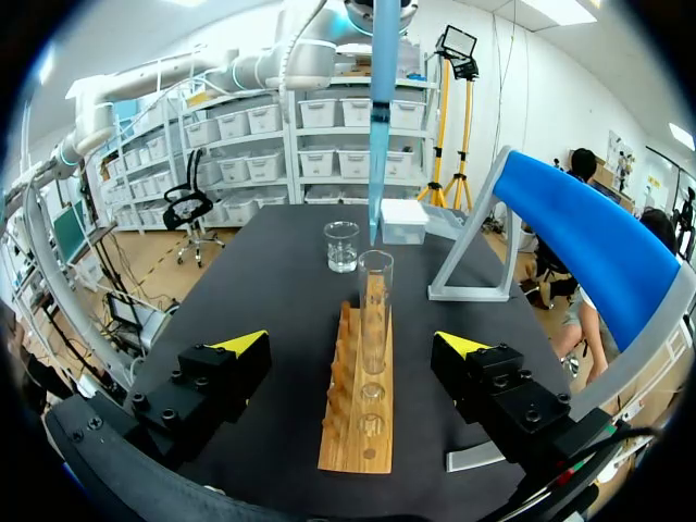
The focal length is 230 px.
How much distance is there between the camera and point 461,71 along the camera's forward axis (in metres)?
1.311

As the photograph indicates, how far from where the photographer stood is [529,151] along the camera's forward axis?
6.212ft

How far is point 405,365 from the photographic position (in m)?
0.277

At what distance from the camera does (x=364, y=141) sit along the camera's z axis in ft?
6.372

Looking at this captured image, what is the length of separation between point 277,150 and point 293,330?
75.54 inches

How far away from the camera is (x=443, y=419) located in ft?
0.675

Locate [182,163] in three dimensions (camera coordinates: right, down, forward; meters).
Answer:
(-1.858, -0.986, 1.855)

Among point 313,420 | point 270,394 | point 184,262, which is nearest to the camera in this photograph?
point 313,420

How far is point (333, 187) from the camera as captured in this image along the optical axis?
213.6cm

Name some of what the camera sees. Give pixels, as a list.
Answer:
- test tube (375, 314)

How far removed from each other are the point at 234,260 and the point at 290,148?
59.09 inches

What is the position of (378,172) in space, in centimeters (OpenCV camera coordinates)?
(1.2, -3.8, 10.1)

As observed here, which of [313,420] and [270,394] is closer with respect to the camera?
[313,420]

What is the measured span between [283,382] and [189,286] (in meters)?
1.717

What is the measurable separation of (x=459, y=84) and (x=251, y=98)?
206.6 centimetres

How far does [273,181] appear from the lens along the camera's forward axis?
1.816 m

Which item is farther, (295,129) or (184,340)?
(295,129)

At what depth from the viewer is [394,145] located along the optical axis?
1.976 metres
